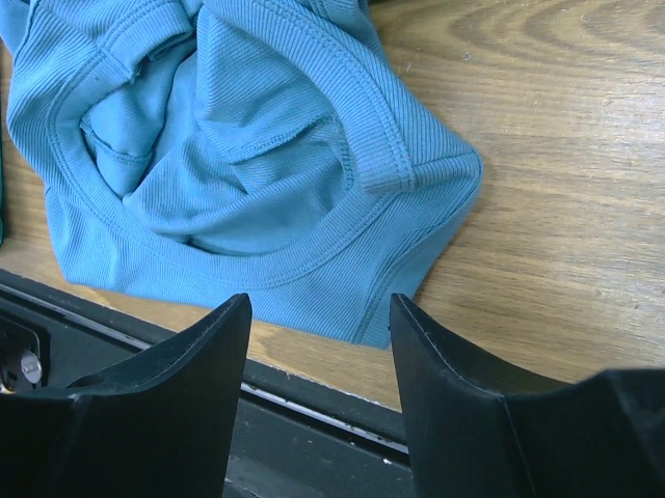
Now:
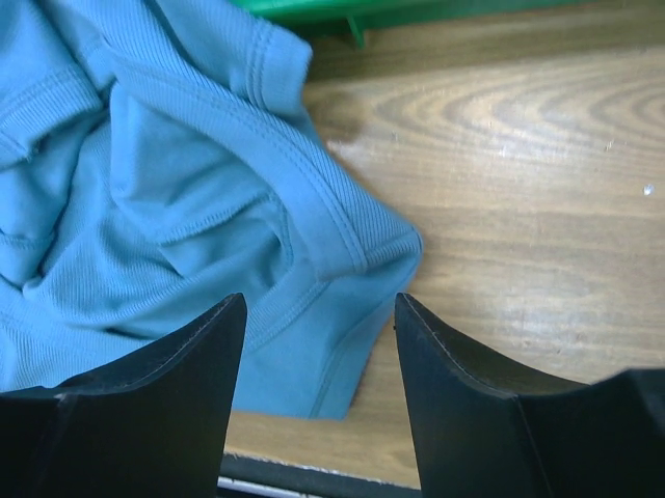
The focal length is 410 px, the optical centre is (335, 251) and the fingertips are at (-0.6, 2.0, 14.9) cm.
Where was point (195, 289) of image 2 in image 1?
[259, 206]
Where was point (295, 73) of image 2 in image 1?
out of view
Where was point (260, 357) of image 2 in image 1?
[315, 279]
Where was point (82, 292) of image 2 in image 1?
[166, 202]
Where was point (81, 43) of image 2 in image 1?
out of view
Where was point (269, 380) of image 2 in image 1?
[321, 302]
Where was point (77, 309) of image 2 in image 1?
[160, 216]
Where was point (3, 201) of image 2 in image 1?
[112, 120]
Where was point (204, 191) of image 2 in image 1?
[274, 112]
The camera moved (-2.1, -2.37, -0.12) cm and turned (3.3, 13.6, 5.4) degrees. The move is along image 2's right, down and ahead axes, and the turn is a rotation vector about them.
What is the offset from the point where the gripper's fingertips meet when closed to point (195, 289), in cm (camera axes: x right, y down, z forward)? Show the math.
Same point in image 1: (259, 206)
Lens distortion: small
With the camera's turn undone = (259, 206) rotated by (-3.3, -13.6, -5.4) degrees = (149, 240)
Disparity in y = 240 - 289 = -49 px
Pixels from centre = 240 - 251 = -11 px
Depth = (focal length * move down - pixels from centre * move ahead) / disparity = (410 * (-2.37) - (-11) * (-0.12)) / (-49) = (-971.7 - 1.32) / (-49) = -973.02 / (-49) = 19.9 cm
Right of the camera = (x - centre x) * depth / focal length = (195 - 335) * 19.9 / 410 = -6.8 cm
Down from the camera = (y - centre y) * depth / focal length = (289 - 251) * 19.9 / 410 = 1.8 cm
Offset = (right, down, depth) - fingertips = (-6.8, 1.8, 19.9) - (-0.6, 2.0, 14.9) = (-6.2, -0.2, 5.0) cm
If I closed now, would that point be between the fingertips? no
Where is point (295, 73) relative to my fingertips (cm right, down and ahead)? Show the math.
Same point in image 1: out of view, so can't triangulate
Depth by eye ~ 13.4 cm
Right of the camera = (x - centre x) * depth / focal length = (295 - 335) * 13.4 / 410 = -1.3 cm
Down from the camera = (y - centre y) * depth / focal length = (73 - 251) * 13.4 / 410 = -5.8 cm
Offset = (right, down, depth) - fingertips = (-1.3, -5.8, 13.4) - (-0.6, 2.0, 14.9) = (-0.7, -7.8, -1.5) cm
If I closed now, would that point be between the fingertips? no
